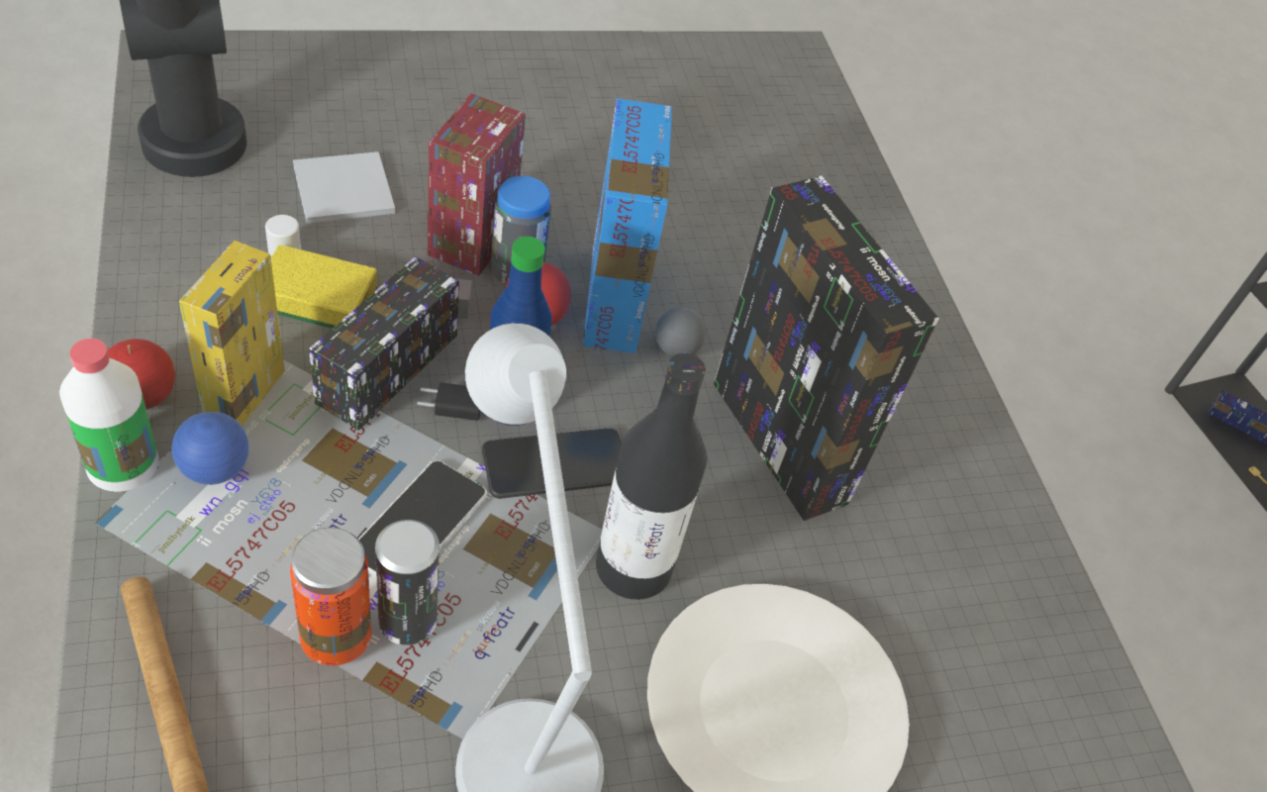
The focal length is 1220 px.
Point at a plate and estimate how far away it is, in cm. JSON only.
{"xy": [776, 696], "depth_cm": 112.5}
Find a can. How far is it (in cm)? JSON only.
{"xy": [407, 581], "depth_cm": 101.9}
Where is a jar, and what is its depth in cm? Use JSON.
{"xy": [518, 220], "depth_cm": 133.2}
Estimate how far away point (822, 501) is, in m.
1.243
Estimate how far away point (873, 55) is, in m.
3.262
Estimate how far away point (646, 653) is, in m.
1.139
